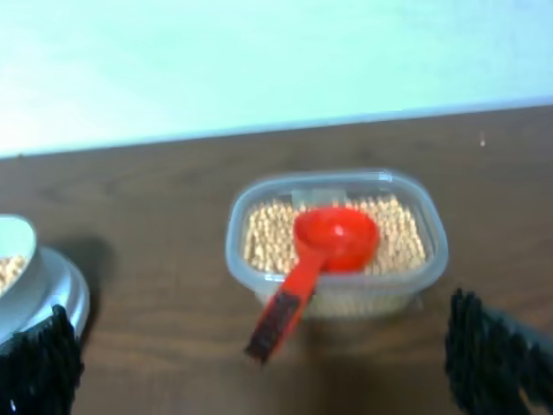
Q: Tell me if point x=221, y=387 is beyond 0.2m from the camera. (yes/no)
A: yes
